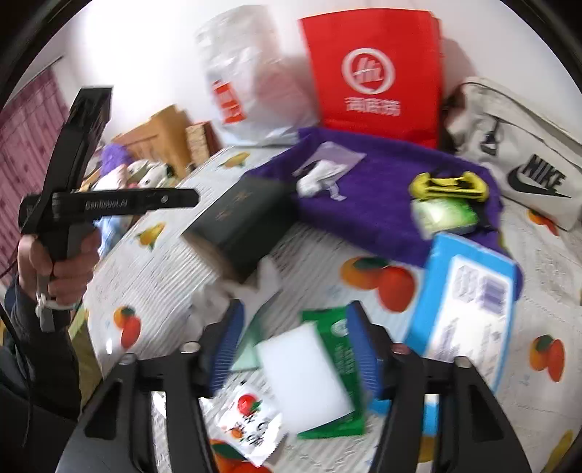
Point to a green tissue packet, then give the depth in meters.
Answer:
[344, 365], 0.172 meters

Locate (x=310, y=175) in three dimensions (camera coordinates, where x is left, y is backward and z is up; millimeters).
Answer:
(-22, -321, 107)

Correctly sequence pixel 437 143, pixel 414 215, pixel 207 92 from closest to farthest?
pixel 414 215 < pixel 437 143 < pixel 207 92

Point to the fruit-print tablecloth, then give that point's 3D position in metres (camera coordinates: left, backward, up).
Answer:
(152, 276), at (0.217, -0.290, -0.044)

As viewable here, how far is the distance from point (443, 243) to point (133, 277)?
426mm

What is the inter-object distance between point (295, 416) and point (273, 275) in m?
0.15

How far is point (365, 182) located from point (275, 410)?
31.1 centimetres

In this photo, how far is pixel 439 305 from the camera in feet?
0.43

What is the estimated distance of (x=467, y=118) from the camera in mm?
237

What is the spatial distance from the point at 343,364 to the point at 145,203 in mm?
208

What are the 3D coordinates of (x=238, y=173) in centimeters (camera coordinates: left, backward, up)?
(11.5, -42.0, 14.9)

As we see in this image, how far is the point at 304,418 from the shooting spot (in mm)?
123

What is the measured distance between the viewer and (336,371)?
6.70 inches

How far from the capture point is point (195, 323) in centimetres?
22.8

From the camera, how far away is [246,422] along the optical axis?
14.9cm

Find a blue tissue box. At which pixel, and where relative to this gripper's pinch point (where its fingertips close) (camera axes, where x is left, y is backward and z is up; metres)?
[465,302], offset (-0.123, 0.004, -0.003)

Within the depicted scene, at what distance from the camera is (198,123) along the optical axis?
0.77 metres

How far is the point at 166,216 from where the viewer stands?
385mm

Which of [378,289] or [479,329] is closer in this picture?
[479,329]

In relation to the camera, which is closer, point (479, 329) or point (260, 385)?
point (479, 329)
